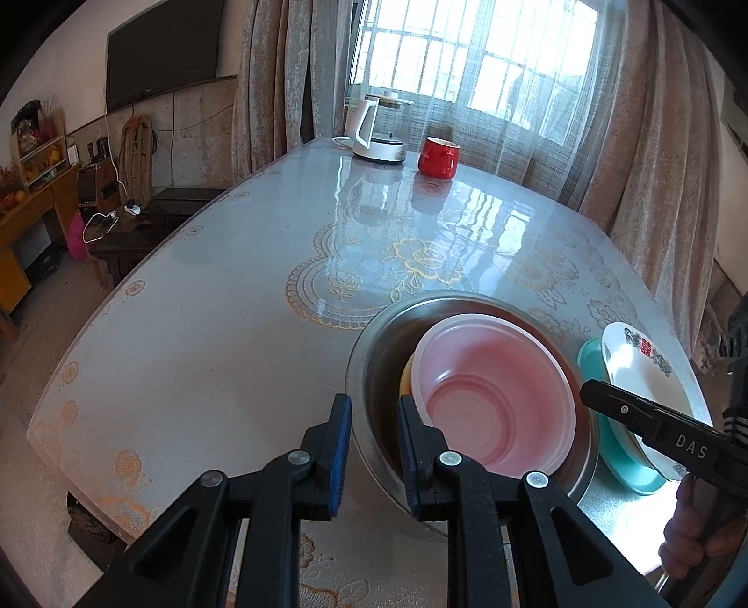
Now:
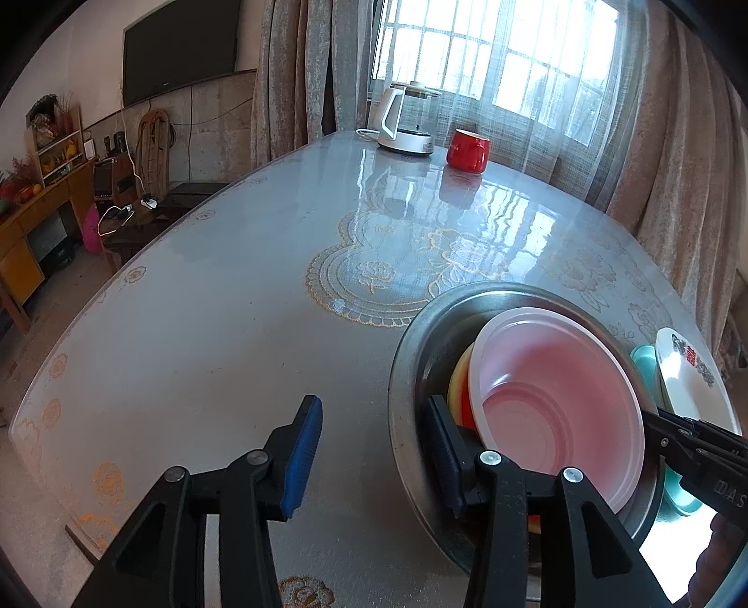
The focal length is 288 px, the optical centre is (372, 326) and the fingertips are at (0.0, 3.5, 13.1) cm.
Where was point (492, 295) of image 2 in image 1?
[437, 302]
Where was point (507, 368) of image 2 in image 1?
[452, 364]
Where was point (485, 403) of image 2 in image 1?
[435, 394]
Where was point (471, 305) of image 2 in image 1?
[417, 311]
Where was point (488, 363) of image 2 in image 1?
[432, 361]
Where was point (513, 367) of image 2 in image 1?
[458, 362]
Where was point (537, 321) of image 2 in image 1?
[478, 324]
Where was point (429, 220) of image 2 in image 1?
[401, 227]
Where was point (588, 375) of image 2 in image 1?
[524, 366]
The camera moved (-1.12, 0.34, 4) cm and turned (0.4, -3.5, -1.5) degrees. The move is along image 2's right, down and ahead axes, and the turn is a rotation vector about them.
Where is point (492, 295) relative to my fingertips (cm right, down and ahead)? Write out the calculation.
Same point in image 1: (437, 302)
Lens distortion: too large to triangulate
Depth by eye ~ 15.6 cm
Right of the camera ~ 7.0 cm
Down from the camera ~ -1.8 cm
From the fingertips = (right, down, depth) - fingertips = (7.0, -1.8, 15.6) - (0.0, 3.5, 13.1) = (7.0, -5.3, 2.5) cm
Between the fingers? no
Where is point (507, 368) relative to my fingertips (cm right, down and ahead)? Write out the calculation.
Same point in image 1: (452, 364)
Lens distortion: too large to triangulate
Depth by eye ~ 15.5 cm
Right of the camera ~ 8.0 cm
Down from the camera ~ 2.5 cm
From the fingertips = (right, down, depth) - fingertips = (8.0, 2.5, 15.5) - (0.0, 3.5, 13.1) = (8.0, -1.0, 2.4) cm
Between the fingers? no
